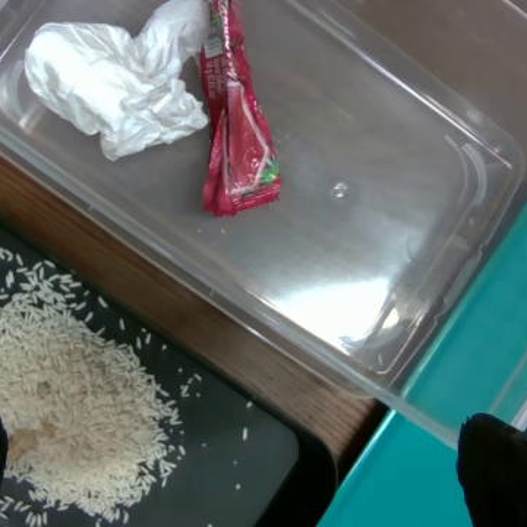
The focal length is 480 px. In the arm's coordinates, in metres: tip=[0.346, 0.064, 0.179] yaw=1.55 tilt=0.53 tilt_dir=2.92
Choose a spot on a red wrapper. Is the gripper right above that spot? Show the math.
Red wrapper: at (243, 177)
Where the gripper would land: (195, 344)
Offset right in the image: about 0.024 m
Offset up in the image: about 0.091 m
Image right, in the arm's axes = (cos(yaw), sin(yaw)) = (cos(1.55), sin(1.55)) = (0.021, 1.000)
Image up, in the arm's axes = (-sin(yaw), cos(yaw)) = (-1.000, 0.021)
Move = offset right * image right + offset up * image up = 0.024 * (0.021, 1.000) + 0.091 * (-1.000, 0.021) = (-0.090, 0.026) m
Target = tip + move = (0.346, 0.064) + (-0.090, 0.026) = (0.256, 0.090) m
Distance to move = sqrt((-0.090)^2 + 0.026^2) = 0.094 m
Lined up (within 0.02 m)? 0.094 >= 0.02, so no
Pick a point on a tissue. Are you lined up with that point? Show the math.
Tissue: at (104, 81)
Where the gripper would land: (195, 344)
Offset right in the image: about -0.046 m
Offset up in the image: about 0.126 m
Image right, in the arm's axes = (cos(yaw), sin(yaw)) = (cos(1.55), sin(1.55)) = (0.021, 1.000)
Image up, in the arm's axes = (-sin(yaw), cos(yaw)) = (-1.000, 0.021)
Move = offset right * image right + offset up * image up = -0.046 * (0.021, 1.000) + 0.126 * (-1.000, 0.021) = (-0.127, -0.043) m
Target = tip + move = (0.346, 0.064) + (-0.127, -0.043) = (0.219, 0.021) m
Distance to move = sqrt((-0.127)^2 + (-0.043)^2) = 0.134 m
Lined up (within 0.02 m)? 0.134 >= 0.02, so no
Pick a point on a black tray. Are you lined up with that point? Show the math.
Black tray: at (195, 502)
Where the gripper would land: (195, 344)
Offset right in the image: about 0.001 m
Offset up in the image: about -0.091 m
Image right, in the arm's axes = (cos(yaw), sin(yaw)) = (cos(1.55), sin(1.55)) = (0.021, 1.000)
Image up, in the arm's axes = (-sin(yaw), cos(yaw)) = (-1.000, 0.021)
Move = offset right * image right + offset up * image up = 0.001 * (0.021, 1.000) + (-0.091) * (-1.000, 0.021) = (0.091, -0.001) m
Target = tip + move = (0.346, 0.064) + (0.091, -0.001) = (0.437, 0.063) m
Distance to move = sqrt(0.091^2 + (-0.001)^2) = 0.091 m
Lined up (within 0.02 m)? 0.091 >= 0.02, so no
